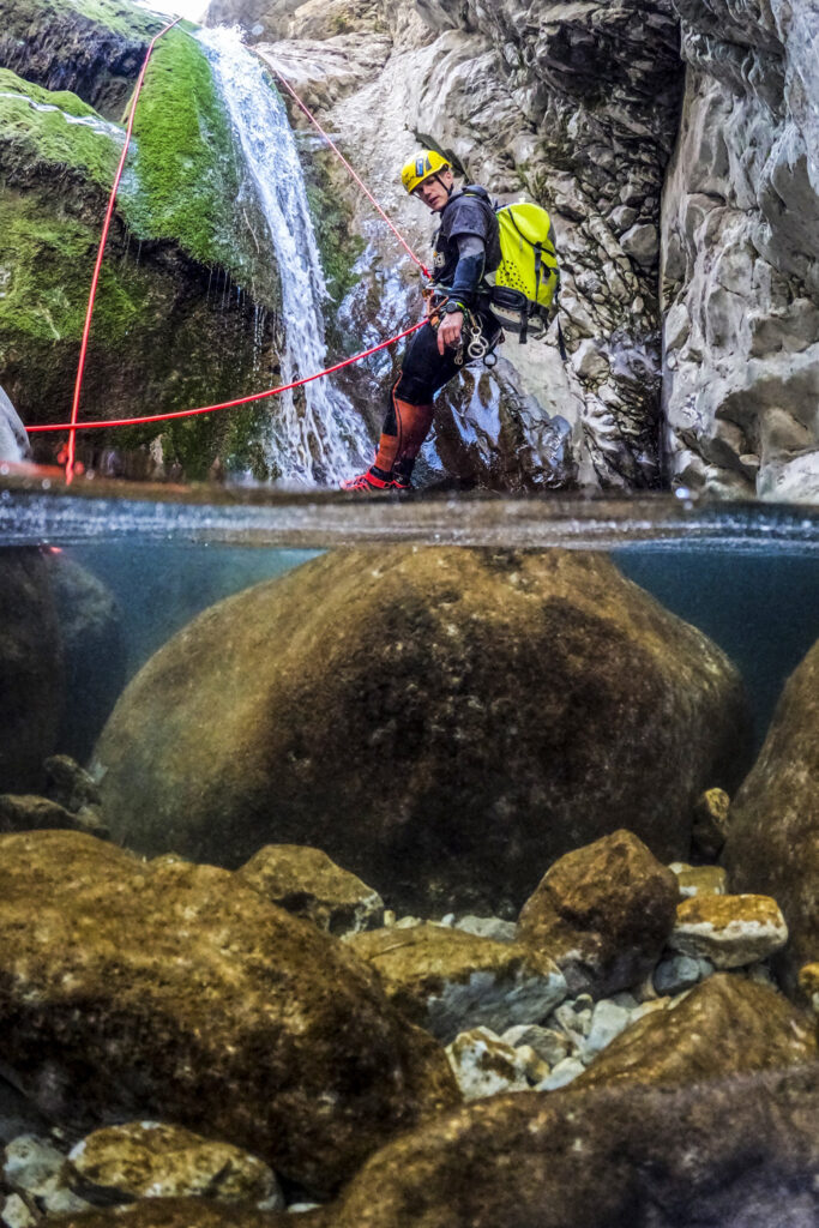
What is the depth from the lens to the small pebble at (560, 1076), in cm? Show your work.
Edge pixels: (537, 1091), (577, 1057)
Actual size across the view ~ 10.1 cm
Size in the image = sqrt((577 - 537)**2 + (1091 - 1057)**2) = 52 px
Focal length ~ 890 px
Depth = focal length * actual size / size in the image = 890 * 10.1 / 52 = 172.9 cm
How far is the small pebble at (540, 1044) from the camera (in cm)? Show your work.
Edge pixels: (511, 1027), (566, 1057)
Actual size across the view ~ 12.6 cm
Size in the image = sqrt((566 - 511)**2 + (1057 - 1027)**2) = 63 px
Depth = focal length * actual size / size in the image = 890 * 12.6 / 63 = 178.0 cm
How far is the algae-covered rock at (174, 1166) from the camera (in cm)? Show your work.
Edge pixels: (66, 1160), (273, 1171)
Actual size across the view ~ 36.5 cm
Size in the image = sqrt((273 - 66)**2 + (1171 - 1160)**2) = 207 px
Depth = focal length * actual size / size in the image = 890 * 36.5 / 207 = 156.9 cm
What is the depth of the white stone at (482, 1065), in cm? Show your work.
Edge pixels: (473, 1029), (494, 1095)
Actual size across the view ~ 13.6 cm
Size in the image = sqrt((494 - 473)**2 + (1095 - 1029)**2) = 69 px
Depth = focal length * actual size / size in the image = 890 * 13.6 / 69 = 175.4 cm
